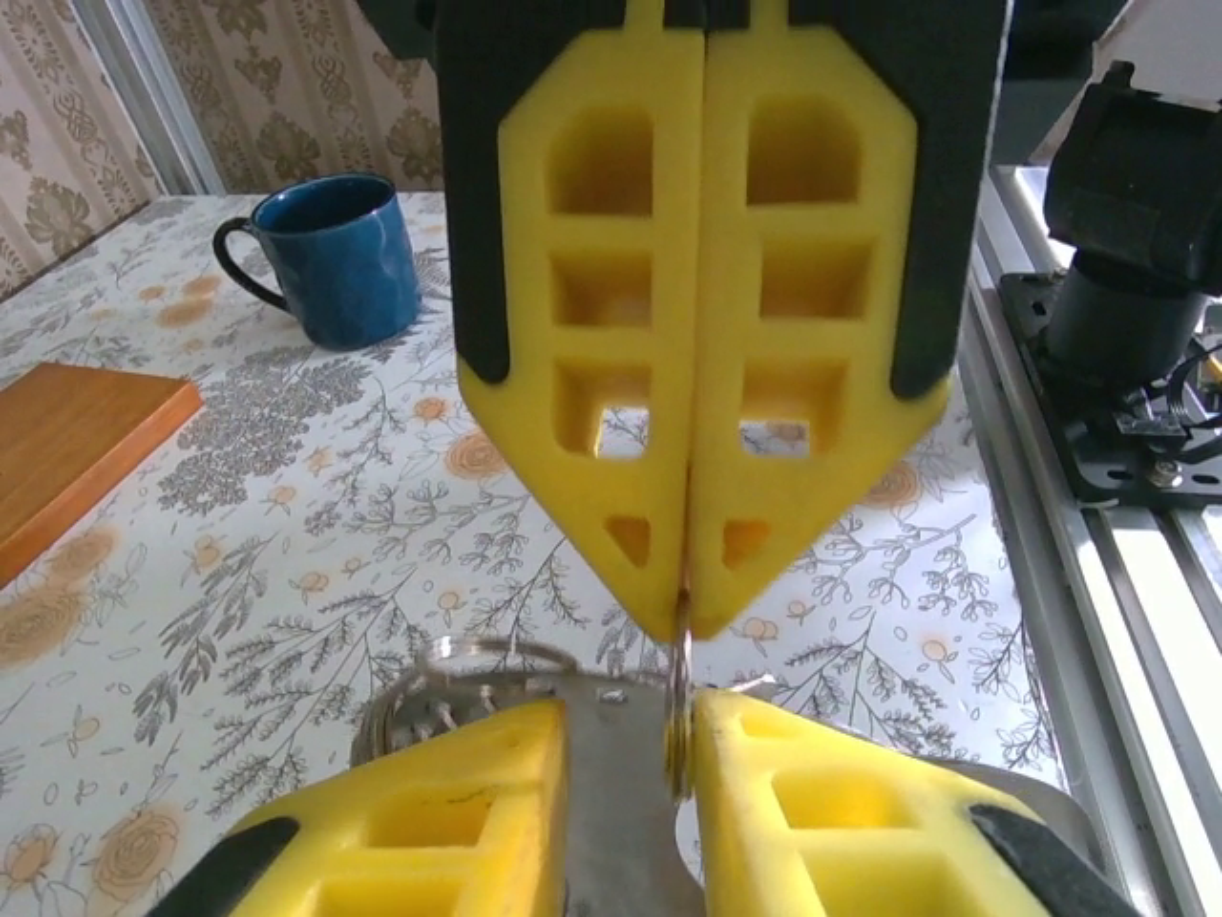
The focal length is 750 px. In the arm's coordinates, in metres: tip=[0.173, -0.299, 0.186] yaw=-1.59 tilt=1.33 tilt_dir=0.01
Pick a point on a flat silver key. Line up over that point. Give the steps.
Flat silver key: at (613, 831)
Going straight down, the gripper lands: below the image
Gap right in the image ≈ -0.022 m
Gap up in the image ≈ 0.060 m
Image right, in the arm's axes = (cos(yaw), sin(yaw)) = (cos(-1.59), sin(-1.59)) = (-0.019, -1.000)
Image up, in the arm's axes = (-sin(yaw), cos(yaw)) = (1.000, -0.019)
Move = gap right × image right + gap up × image up = -0.022 × (-0.019, -1.000) + 0.060 × (1.000, -0.019) = (0.060, 0.021) m
Target = tip + move = (0.173, -0.299) + (0.060, 0.021) = (0.233, -0.278) m
Distance to move = √(0.060² + 0.021²) = 0.064 m
Lined up before moving (within 0.02 m)? 0.064 ≥ 0.02, so no
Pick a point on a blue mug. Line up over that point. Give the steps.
Blue mug: at (335, 258)
Going straight down, the gripper lands: below the image
Gap right in the image ≈ -0.180 m
Gap up in the image ≈ 0.362 m
Image right, in the arm's axes = (cos(yaw), sin(yaw)) = (cos(-1.59), sin(-1.59)) = (-0.019, -1.000)
Image up, in the arm's axes = (-sin(yaw), cos(yaw)) = (1.000, -0.019)
Move = gap right × image right + gap up × image up = -0.180 × (-0.019, -1.000) + 0.362 × (1.000, -0.019) = (0.365, 0.173) m
Target = tip + move = (0.173, -0.299) + (0.365, 0.173) = (0.538, -0.126) m
Distance to move = √(0.365² + 0.173²) = 0.404 m
Lined up before moving (within 0.02 m)? 0.404 ≥ 0.02, so no
